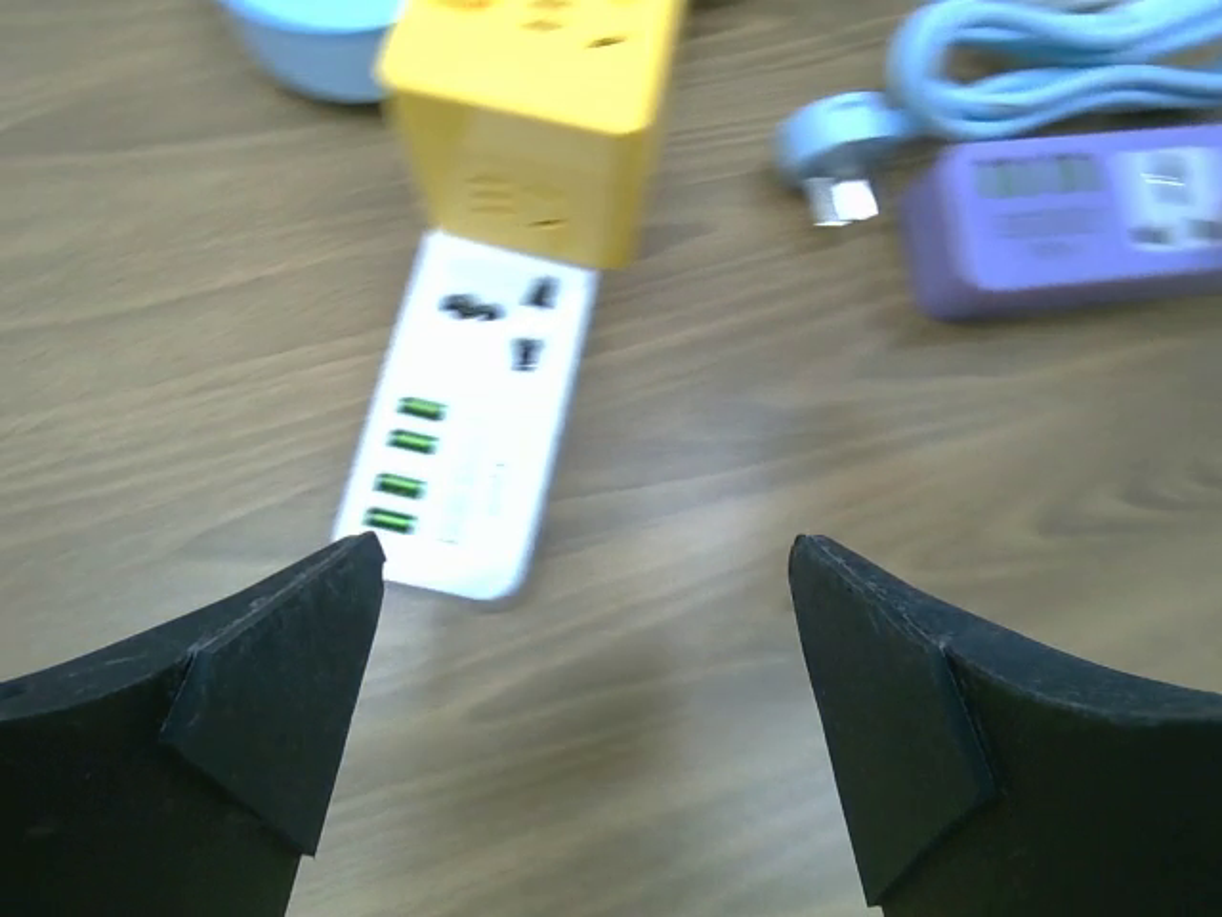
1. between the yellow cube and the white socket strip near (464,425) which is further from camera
the white socket strip
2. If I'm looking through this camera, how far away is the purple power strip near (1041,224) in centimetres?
roughly 23.3 cm
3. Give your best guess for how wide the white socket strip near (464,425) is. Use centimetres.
roughly 5.1 cm
